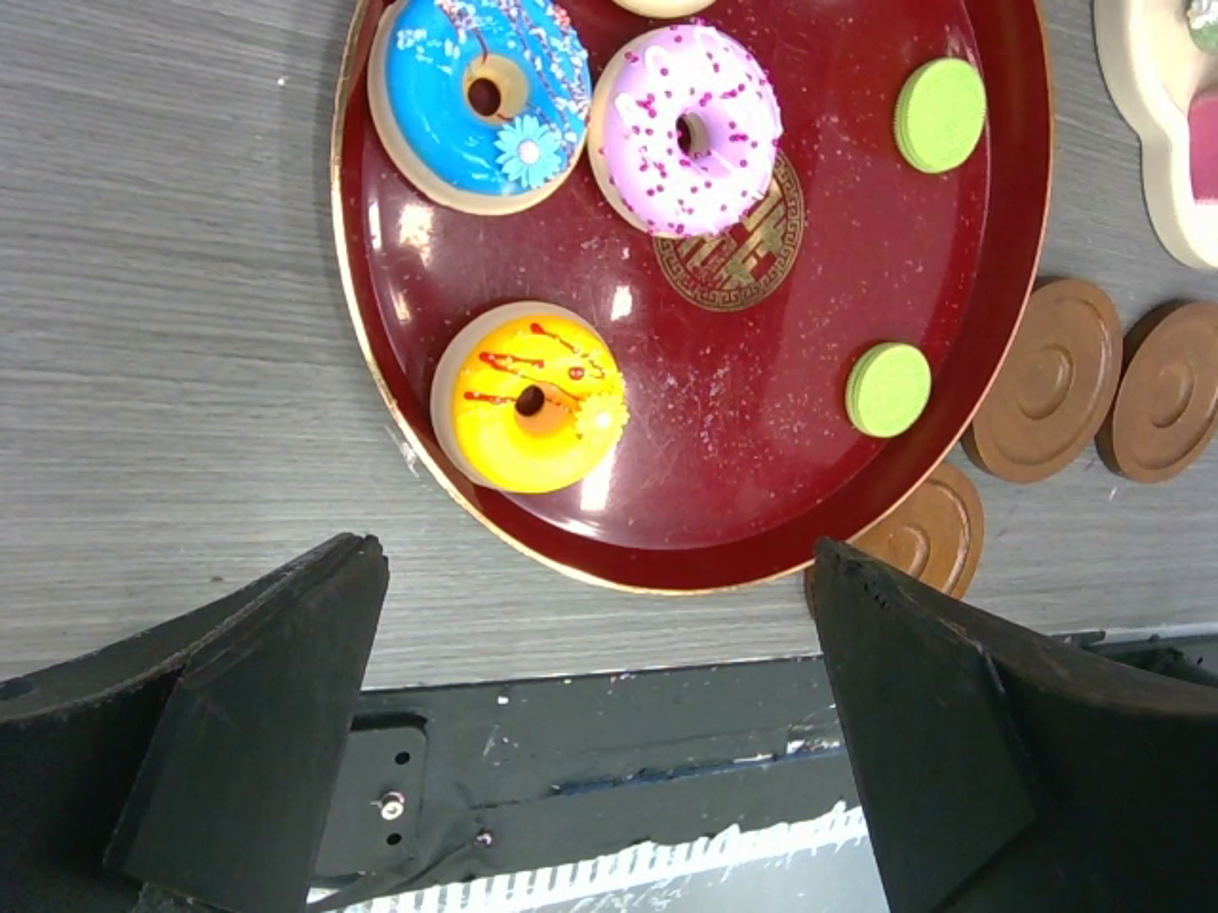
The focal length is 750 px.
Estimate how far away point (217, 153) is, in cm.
22.5
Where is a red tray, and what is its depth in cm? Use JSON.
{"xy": [743, 465], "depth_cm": 33.2}
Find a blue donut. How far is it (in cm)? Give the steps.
Pixel: (501, 156)
Endpoints: (389, 98), (589, 98)
Size in pixels = 589 - 389 = 200 px
Physical size ~ 5.9 cm
Distance from the camera = focal length * physical size / size in pixels = 750 * 5.9 / 200 = 22.1 cm
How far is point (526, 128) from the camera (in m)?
0.221
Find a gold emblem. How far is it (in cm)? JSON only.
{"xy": [729, 271], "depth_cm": 30.1}
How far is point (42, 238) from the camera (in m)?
0.214
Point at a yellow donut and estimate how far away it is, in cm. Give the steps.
Pixel: (530, 413)
Endpoints: (440, 443), (612, 357)
Size in pixels = sqrt((612 - 440)**2 + (443 - 357)**2) = 192 px
Physical size ~ 6.6 cm
Distance from the camera = focal length * physical size / size in pixels = 750 * 6.6 / 192 = 25.8 cm
